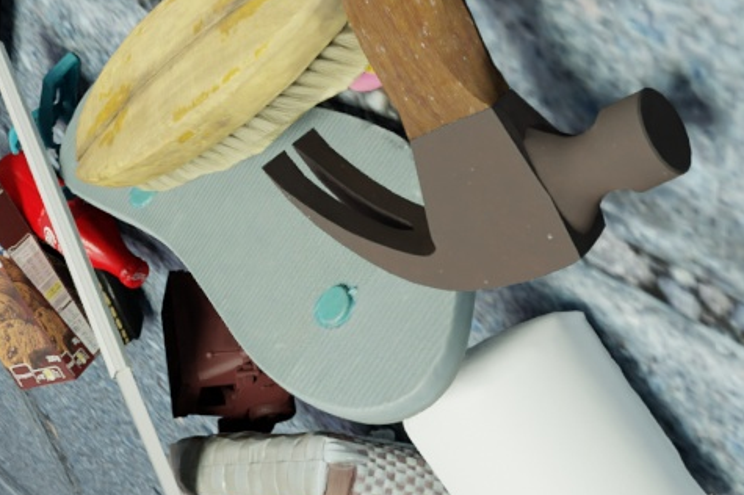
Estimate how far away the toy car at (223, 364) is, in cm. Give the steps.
Opposite edges: (169, 272), (291, 418)
Physical size ~ 8.9 cm
Apparent size = sqrt((291 - 169)**2 + (418 - 272)**2) = 190 px
Focal length ~ 1440 px
Depth = focal length * physical size / apparent size = 1440 * 8.9 / 190 = 67.5 cm
